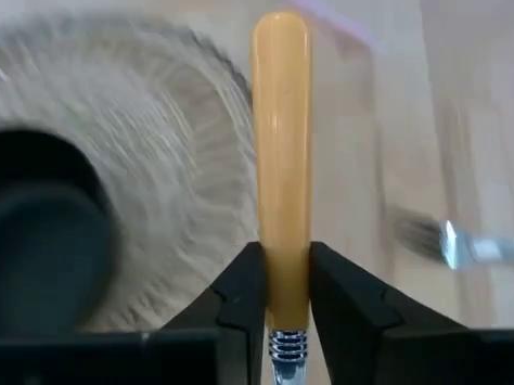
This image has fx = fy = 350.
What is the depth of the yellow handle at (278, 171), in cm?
9.4
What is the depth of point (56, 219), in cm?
25.3
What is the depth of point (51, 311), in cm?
22.9
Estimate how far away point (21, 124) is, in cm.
29.5
